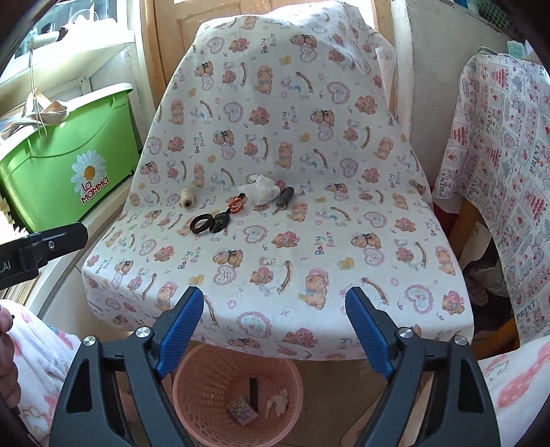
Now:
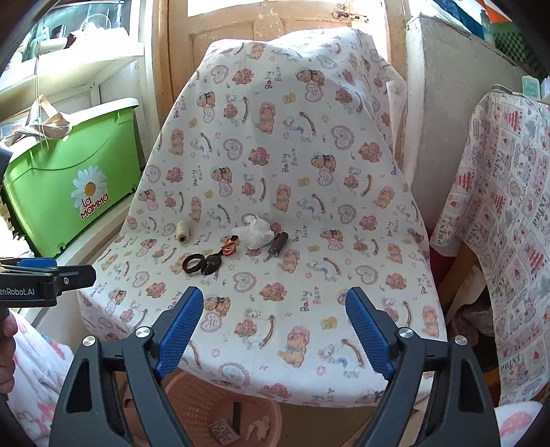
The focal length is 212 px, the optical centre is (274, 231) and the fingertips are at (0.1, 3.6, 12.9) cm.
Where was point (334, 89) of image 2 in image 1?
[327, 50]
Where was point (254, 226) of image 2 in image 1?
[260, 182]
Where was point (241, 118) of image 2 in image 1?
[240, 81]
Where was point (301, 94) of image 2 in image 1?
[296, 56]
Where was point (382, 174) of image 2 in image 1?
[379, 125]
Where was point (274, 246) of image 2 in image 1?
[281, 199]
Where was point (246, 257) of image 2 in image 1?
[254, 213]
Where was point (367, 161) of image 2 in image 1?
[364, 113]
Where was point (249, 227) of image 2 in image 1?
[254, 184]
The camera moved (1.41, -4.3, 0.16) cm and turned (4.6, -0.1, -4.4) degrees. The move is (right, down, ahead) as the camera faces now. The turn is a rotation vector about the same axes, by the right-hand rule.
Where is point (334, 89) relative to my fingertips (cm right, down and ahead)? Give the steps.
Same point in image 1: (327, 50)
Lens distortion: too large to triangulate
Depth by eye ≈ 22.9 cm
Right of the camera ≈ 8.1 cm
Down from the camera ≈ -19.0 cm
From the fingertips = (right, down, depth) - fingertips = (8.1, -19.0, 22.9) - (0.1, 3.6, 12.9) = (8.0, -22.6, 10.0) cm
Would closing now pinch that exact spot? no
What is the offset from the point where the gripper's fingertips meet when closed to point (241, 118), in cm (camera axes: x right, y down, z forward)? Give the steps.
Same point in image 1: (240, 81)
Lens distortion: too large to triangulate
Depth by eye ≈ 28.0 cm
Right of the camera ≈ -5.0 cm
Down from the camera ≈ -16.9 cm
From the fingertips = (right, down, depth) - fingertips = (-5.0, -16.9, 28.0) - (0.1, 3.6, 12.9) = (-5.1, -20.5, 15.1) cm
Would closing now pinch that exact spot? no
